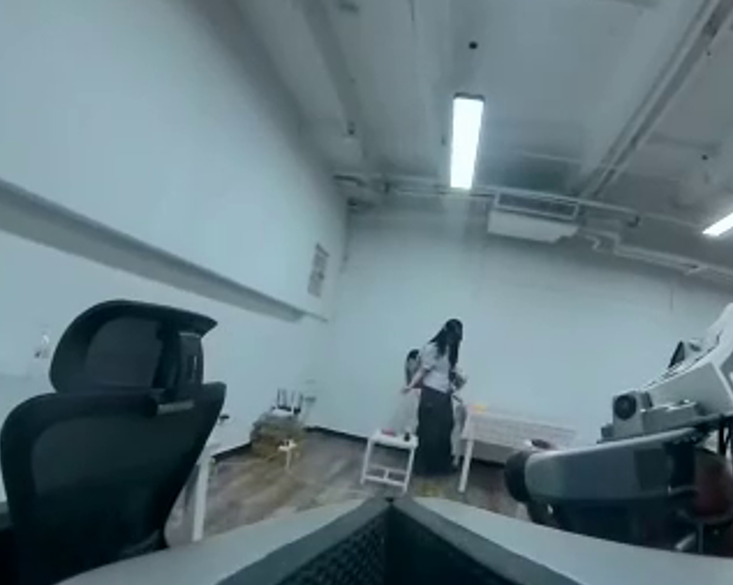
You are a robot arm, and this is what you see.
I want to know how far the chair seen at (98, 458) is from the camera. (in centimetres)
Approximately 43.1 centimetres.

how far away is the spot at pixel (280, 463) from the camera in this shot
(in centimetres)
Approximately 275.6 centimetres.

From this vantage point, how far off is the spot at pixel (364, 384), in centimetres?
Approximately 399.1 centimetres.

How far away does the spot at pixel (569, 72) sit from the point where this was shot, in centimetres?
Approximately 216.2 centimetres.

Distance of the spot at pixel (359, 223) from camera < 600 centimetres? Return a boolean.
True

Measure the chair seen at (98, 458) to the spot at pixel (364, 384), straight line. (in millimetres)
Approximately 3678 millimetres.

